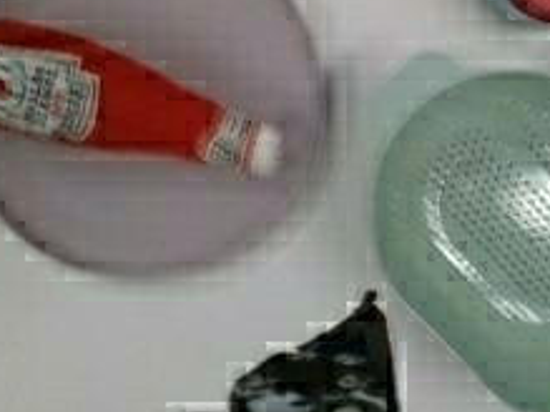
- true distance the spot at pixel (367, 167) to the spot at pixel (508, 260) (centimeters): 12.1
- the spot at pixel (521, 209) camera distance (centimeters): 52.1
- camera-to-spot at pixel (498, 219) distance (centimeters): 52.3
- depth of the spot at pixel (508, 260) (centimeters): 52.2
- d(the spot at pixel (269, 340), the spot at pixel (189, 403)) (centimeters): 7.3
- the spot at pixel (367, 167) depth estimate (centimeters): 56.2
